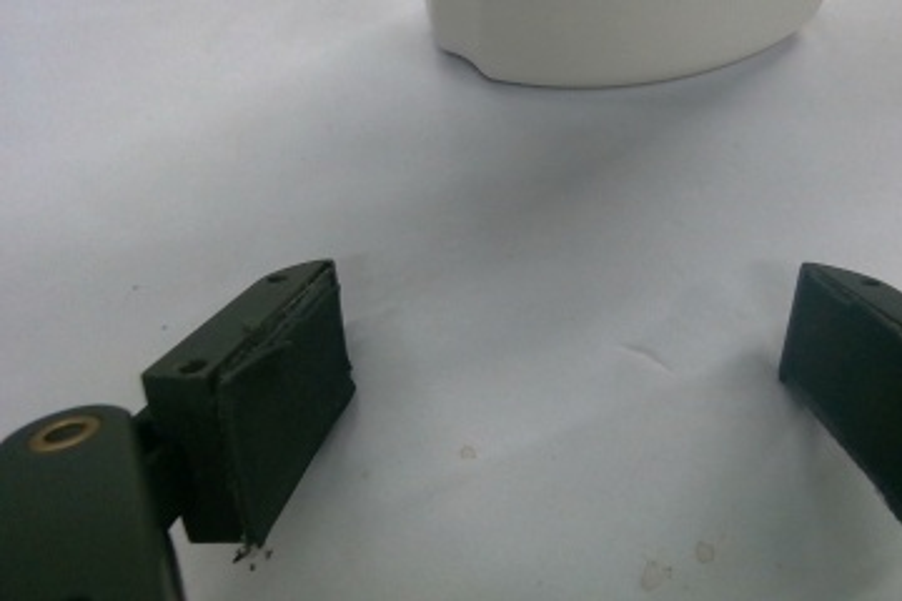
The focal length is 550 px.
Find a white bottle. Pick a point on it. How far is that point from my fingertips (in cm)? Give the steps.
Where the fingertips would meet: at (579, 310), depth ≈ 11.2 cm
White bottle: at (620, 38), depth ≈ 12.6 cm
Ahead = object depth - fingertip depth = 12.6 - 11.2 = 1.4 cm
Right of the fingertips ≈ 1.1 cm
Down from the fingertips ≈ -6.3 cm
Total distance = √(ahead² + right² + down²) = √(1.4² + 1.1² + (-6.3)²) = 6.5 cm
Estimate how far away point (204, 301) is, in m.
0.108
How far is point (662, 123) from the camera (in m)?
0.130
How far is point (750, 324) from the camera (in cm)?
10.9
